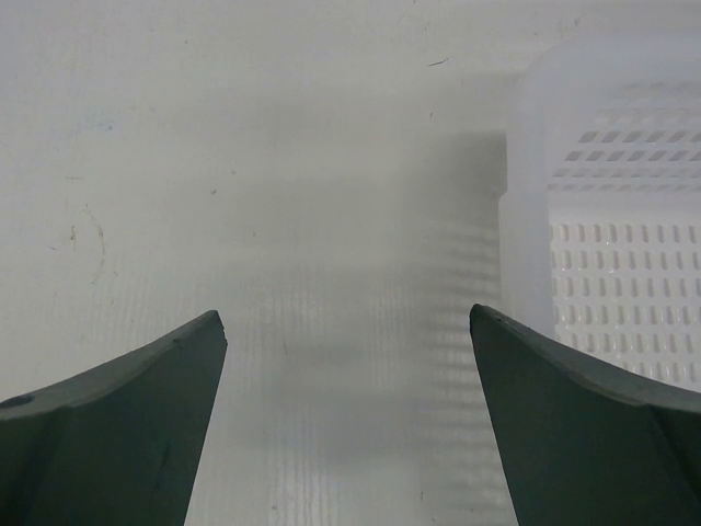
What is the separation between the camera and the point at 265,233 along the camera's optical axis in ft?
0.81

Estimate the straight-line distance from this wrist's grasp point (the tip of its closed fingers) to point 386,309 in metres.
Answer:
0.09

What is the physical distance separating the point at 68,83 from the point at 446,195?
0.24 meters

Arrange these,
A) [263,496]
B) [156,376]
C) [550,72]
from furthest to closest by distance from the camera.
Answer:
[263,496]
[550,72]
[156,376]

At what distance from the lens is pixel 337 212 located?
0.25 metres

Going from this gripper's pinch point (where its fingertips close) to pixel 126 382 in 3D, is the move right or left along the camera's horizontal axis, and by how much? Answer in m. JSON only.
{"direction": "left", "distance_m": 0.044}

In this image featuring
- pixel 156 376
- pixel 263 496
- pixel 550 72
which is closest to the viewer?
pixel 156 376

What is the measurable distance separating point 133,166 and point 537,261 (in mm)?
229

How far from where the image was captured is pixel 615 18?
0.27 meters

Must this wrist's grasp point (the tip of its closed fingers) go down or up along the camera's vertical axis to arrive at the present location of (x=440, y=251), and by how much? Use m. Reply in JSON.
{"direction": "up", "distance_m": 0.028}

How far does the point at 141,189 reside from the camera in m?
0.25

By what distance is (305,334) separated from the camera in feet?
0.78

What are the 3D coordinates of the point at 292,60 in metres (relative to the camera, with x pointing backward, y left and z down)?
(-0.266, 0.037, -0.130)

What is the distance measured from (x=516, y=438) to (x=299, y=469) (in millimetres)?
148

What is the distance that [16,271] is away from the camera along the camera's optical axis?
241 mm

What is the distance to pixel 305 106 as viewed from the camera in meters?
0.26

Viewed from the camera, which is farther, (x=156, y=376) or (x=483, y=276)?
(x=483, y=276)

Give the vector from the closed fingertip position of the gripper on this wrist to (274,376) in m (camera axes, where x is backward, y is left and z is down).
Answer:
(-0.084, 0.041, 0.041)

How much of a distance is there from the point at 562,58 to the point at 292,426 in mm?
209

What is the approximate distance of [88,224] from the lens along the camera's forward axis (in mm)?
246

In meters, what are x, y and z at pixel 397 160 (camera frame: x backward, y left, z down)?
(-0.256, -0.027, -0.065)

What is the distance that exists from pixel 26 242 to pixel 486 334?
0.26 metres

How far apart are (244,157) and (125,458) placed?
20.1cm

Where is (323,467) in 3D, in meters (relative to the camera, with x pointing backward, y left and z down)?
(-0.226, 0.015, 0.105)

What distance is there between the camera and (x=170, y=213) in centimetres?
24.8

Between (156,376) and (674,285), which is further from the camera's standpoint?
(674,285)

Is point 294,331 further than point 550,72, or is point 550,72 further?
point 294,331
